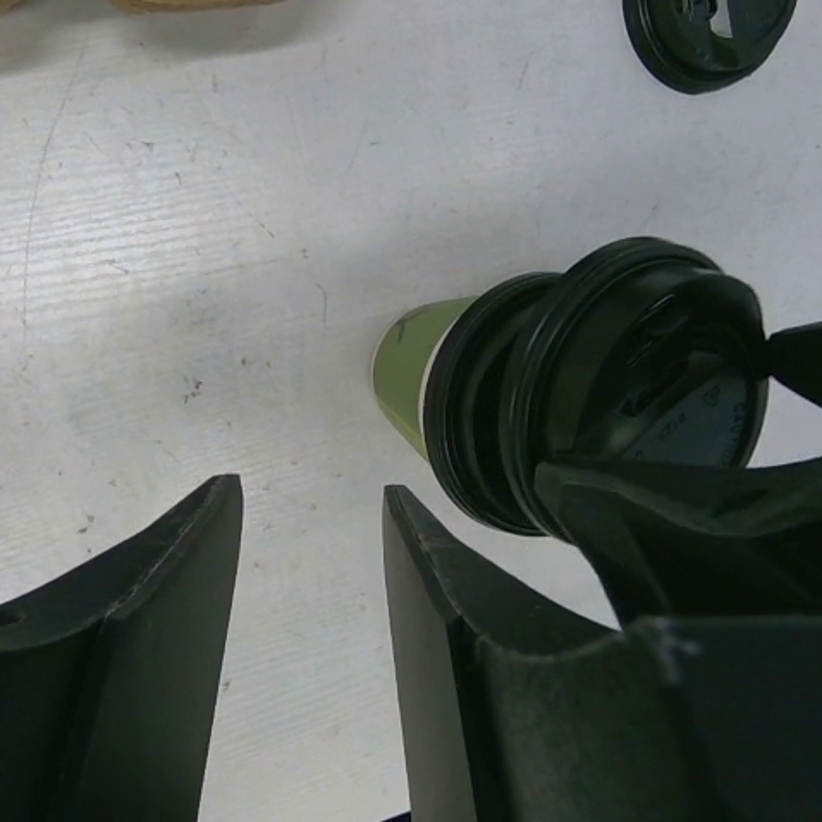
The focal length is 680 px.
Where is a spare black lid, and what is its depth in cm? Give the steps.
Position in the image: (709, 35)
Endpoints: (633, 45), (776, 45)
Span in pixels = 776 − 633 = 143 px
Real span ≈ 7.1 cm
Distance = focal length × real span ÷ span in pixels = 680 × 7.1 ÷ 143 = 33.8 cm
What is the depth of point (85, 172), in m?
0.283
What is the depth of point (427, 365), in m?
0.245
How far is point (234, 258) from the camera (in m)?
0.303
